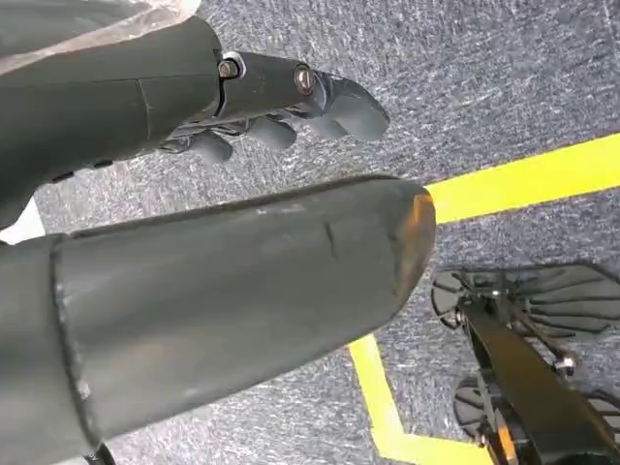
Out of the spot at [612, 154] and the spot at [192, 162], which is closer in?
spot at [612, 154]
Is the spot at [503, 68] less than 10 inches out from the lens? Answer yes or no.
no
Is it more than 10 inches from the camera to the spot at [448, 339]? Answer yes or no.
yes
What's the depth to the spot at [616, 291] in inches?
20.2
